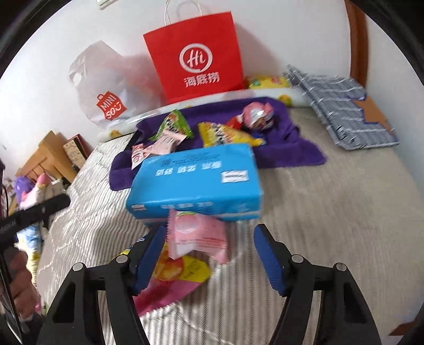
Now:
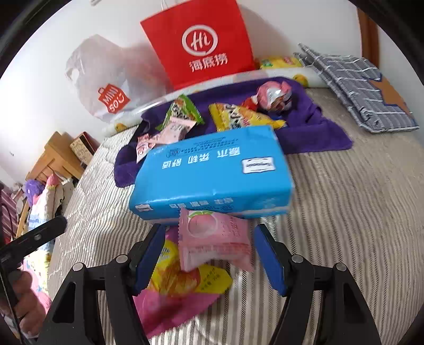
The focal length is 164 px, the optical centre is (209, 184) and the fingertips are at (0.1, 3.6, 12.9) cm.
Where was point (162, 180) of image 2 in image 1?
[155, 186]
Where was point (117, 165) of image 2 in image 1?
[113, 170]
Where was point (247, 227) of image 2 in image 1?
[223, 226]
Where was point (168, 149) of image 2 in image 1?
[161, 159]
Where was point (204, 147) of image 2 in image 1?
[192, 160]
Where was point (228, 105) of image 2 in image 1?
[215, 124]
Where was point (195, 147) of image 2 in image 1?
[184, 159]
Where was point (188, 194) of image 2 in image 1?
[177, 197]
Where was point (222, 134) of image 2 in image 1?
[207, 150]
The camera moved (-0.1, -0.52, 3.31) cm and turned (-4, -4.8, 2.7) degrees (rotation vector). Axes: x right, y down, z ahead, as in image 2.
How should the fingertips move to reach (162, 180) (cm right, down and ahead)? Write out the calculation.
In image 1: (155, 186)
Lens distortion: small
Without the rotation = (155, 186) rotated by (4, 4.8, -2.7) degrees = (170, 177)
Shift in x = 170 - 162 = 8 px, too small to triangulate
Depth by eye ≈ 15.2 cm
Right of the camera ≈ -4.5 cm
Down from the camera ≈ -0.3 cm
From the fingertips = (right, down, depth) - fingertips = (-4.5, -0.3, 15.2) - (0.1, 3.6, 12.9) = (-4.6, -3.9, 2.3) cm
Between the fingers? no
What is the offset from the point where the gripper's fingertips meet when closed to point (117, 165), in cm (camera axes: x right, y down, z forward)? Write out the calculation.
In image 1: (113, 170)
Lens distortion: too large to triangulate
Depth by eye ≈ 24.7 cm
Right of the camera ≈ -15.7 cm
Down from the camera ≈ -3.2 cm
From the fingertips = (right, down, depth) - fingertips = (-15.7, -3.2, 24.7) - (0.1, 3.6, 12.9) = (-15.8, -6.8, 11.8) cm
Between the fingers? no
